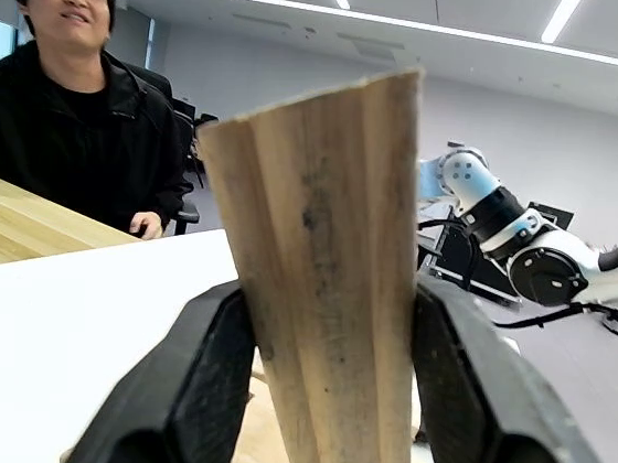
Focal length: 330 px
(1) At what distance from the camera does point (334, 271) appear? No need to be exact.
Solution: 7 cm.
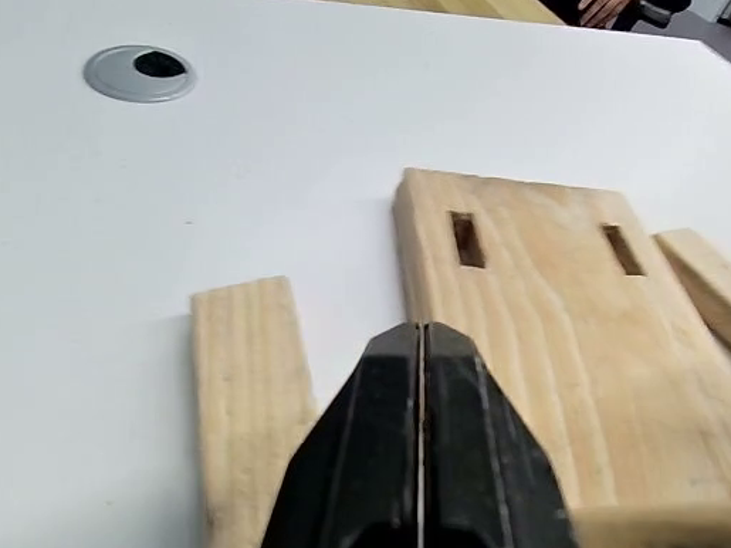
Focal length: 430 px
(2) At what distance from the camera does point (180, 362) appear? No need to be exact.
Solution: 16 cm.
